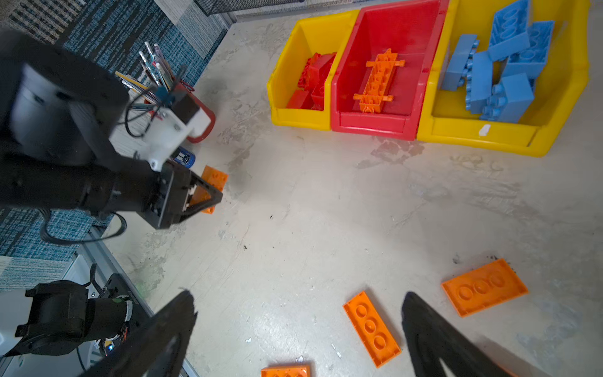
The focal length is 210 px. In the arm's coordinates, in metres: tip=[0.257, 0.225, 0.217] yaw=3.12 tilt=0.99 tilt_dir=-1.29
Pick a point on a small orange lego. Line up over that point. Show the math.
Small orange lego: at (373, 98)
Going straight down, the gripper lands at: (365, 303)
Gap right in the picture ≈ 0.051 m
Gap up in the picture ≈ 0.271 m
Picture right, in the arm's axes = (cos(yaw), sin(yaw)) = (cos(3.12), sin(3.12)) = (-1.000, 0.022)
Picture up, in the arm's axes = (-sin(yaw), cos(yaw)) = (-0.022, -1.000)
Move = gap right × picture right + gap up × picture up = 0.051 × (-1.000, 0.022) + 0.271 × (-0.022, -1.000) = (-0.057, -0.270) m
Target = tip + move = (0.257, 0.225) + (-0.057, -0.270) = (0.200, -0.045) m
Distance to move = √((-0.057)² + (-0.270)²) = 0.276 m
Lined up already (within 0.02 m)? 0.276 ≥ 0.02, so no
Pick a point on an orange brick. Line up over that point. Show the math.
Orange brick: at (212, 176)
Going straight down, the gripper lands at: (365, 303)
Gap right in the picture ≈ -0.196 m
Gap up in the picture ≈ 0.161 m
Picture right, in the arm's axes = (cos(yaw), sin(yaw)) = (cos(3.12), sin(3.12)) = (-1.000, 0.022)
Picture up, in the arm's axes = (-sin(yaw), cos(yaw)) = (-0.022, -1.000)
Move = gap right × picture right + gap up × picture up = -0.196 × (-1.000, 0.022) + 0.161 × (-0.022, -1.000) = (0.192, -0.165) m
Target = tip + move = (0.257, 0.225) + (0.192, -0.165) = (0.449, 0.060) m
Distance to move = √(0.192² + (-0.165)²) = 0.253 m
Lined up already (within 0.02 m)? 0.253 ≥ 0.02, so no
